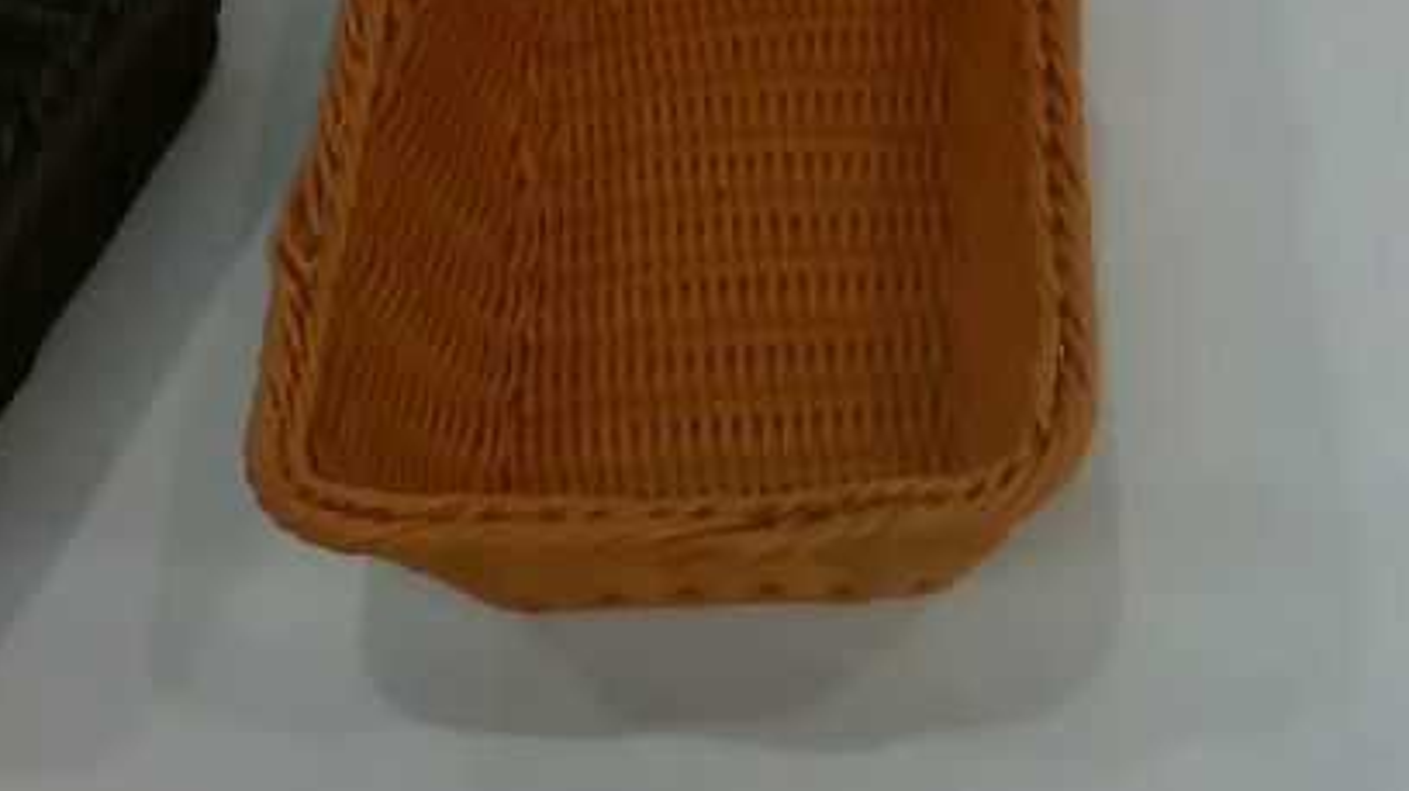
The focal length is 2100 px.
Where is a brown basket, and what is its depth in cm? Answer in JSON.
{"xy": [692, 146], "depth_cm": 60.7}
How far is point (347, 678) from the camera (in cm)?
53.8
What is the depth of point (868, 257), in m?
0.58
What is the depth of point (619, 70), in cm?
62.5
